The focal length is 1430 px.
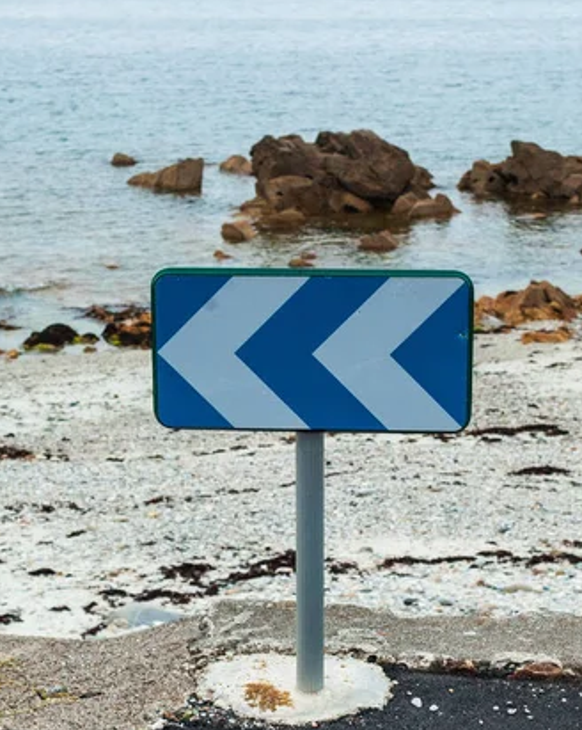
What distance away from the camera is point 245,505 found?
978 cm

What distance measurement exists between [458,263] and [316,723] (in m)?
24.7

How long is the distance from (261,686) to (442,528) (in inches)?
162

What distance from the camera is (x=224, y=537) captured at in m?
8.82

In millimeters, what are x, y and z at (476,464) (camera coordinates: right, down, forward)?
(1459, 782, 11248)

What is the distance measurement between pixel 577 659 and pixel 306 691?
1013 mm

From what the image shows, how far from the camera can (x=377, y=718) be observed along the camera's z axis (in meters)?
4.72

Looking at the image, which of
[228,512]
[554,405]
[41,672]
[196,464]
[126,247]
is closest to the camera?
[41,672]

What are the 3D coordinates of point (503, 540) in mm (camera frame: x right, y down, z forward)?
(1274, 1055, 8589)

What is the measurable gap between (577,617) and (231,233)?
83.7 feet

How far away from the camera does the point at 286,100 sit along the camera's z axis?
66868mm

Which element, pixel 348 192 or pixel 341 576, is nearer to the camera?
pixel 341 576

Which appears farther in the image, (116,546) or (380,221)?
(380,221)

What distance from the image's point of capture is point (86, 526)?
9.48 meters

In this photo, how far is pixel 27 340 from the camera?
817 inches

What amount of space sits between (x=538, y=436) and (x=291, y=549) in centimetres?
478

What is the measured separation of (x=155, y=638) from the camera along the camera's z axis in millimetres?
5623

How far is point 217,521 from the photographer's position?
365 inches

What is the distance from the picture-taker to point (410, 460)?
1133cm

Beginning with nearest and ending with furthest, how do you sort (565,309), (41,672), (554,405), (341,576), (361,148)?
(41,672), (341,576), (554,405), (565,309), (361,148)

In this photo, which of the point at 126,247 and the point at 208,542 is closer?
the point at 208,542

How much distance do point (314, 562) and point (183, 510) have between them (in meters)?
5.00

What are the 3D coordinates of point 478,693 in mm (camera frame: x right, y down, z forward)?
(640, 1122, 4896)
